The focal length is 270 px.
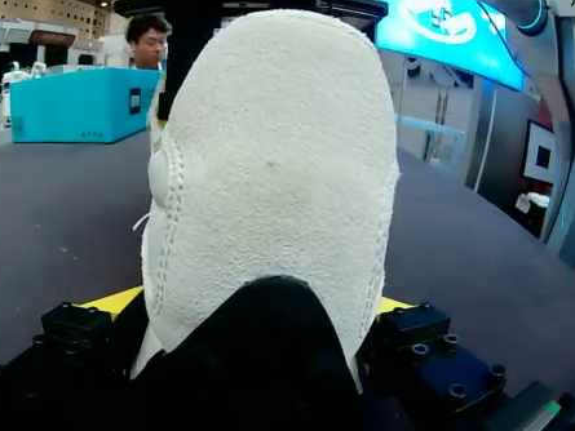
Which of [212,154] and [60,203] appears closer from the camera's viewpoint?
[212,154]

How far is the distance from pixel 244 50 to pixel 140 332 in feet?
0.309

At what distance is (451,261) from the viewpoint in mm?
199

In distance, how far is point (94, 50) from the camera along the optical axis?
4.613m

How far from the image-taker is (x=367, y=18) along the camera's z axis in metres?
0.113

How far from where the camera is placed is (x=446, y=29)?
3.595 feet

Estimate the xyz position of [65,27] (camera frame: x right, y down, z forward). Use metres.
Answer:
(-5.278, -4.544, 3.759)

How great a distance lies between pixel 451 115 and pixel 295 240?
3.843m

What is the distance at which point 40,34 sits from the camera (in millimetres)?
3124

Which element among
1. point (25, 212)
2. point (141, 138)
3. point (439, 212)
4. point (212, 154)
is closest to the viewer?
point (212, 154)

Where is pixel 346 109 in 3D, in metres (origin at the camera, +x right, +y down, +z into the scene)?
(0.015, -0.025, 0.062)

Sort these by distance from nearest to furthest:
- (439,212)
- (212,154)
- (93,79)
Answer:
(212,154) < (439,212) < (93,79)

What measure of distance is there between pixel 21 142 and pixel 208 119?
62.7 centimetres

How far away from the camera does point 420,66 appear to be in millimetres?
3461

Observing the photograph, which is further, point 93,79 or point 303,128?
point 93,79

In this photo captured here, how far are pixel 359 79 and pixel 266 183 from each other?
36 mm

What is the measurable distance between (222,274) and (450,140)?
307.4 cm

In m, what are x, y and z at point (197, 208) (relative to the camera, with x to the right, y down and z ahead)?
(-0.021, -0.001, 0.060)

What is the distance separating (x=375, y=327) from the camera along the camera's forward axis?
87 mm

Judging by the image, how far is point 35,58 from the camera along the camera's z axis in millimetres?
3302

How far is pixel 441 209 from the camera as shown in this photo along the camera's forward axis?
0.999 ft
